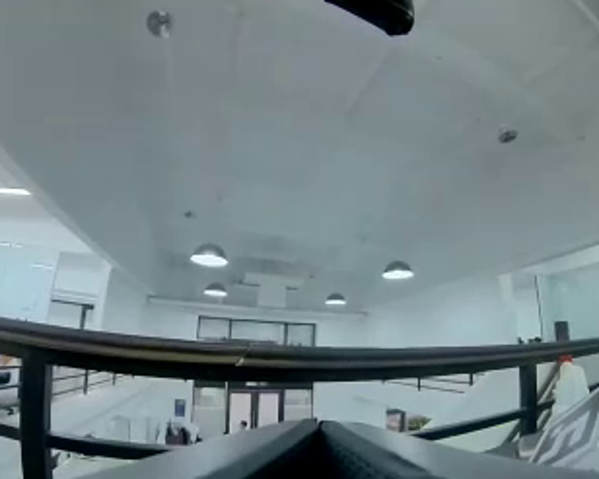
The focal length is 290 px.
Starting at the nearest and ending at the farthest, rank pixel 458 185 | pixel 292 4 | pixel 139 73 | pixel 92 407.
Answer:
pixel 292 4 < pixel 139 73 < pixel 92 407 < pixel 458 185

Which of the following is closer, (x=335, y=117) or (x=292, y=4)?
(x=292, y=4)

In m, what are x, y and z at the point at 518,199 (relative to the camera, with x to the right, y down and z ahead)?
(3.129, -0.651, 3.600)

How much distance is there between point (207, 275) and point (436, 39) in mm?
6115

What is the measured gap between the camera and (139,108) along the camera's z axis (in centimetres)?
320.0

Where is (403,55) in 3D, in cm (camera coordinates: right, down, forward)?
(94.8, -177.7, 249.8)

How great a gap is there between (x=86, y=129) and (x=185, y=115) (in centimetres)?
113.4

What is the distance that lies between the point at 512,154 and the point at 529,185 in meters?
0.51

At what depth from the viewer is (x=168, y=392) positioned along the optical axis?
6.81 meters

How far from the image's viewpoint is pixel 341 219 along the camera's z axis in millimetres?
5387

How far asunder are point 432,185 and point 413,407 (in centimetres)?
480.3

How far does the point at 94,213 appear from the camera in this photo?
10.881ft

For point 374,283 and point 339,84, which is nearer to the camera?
point 339,84

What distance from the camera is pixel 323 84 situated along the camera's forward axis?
2.94 m

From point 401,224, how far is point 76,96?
5.16 meters

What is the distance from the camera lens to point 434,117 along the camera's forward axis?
124.10 inches

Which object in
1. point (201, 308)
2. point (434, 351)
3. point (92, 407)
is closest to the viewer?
point (434, 351)

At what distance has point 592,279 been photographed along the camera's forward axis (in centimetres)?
374.9

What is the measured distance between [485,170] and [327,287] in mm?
4435

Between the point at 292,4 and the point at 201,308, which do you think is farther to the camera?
the point at 201,308

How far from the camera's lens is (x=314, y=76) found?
9.405 ft

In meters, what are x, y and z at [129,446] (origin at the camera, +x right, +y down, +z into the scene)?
(-0.367, 0.419, 0.484)

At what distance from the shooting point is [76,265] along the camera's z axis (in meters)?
4.85
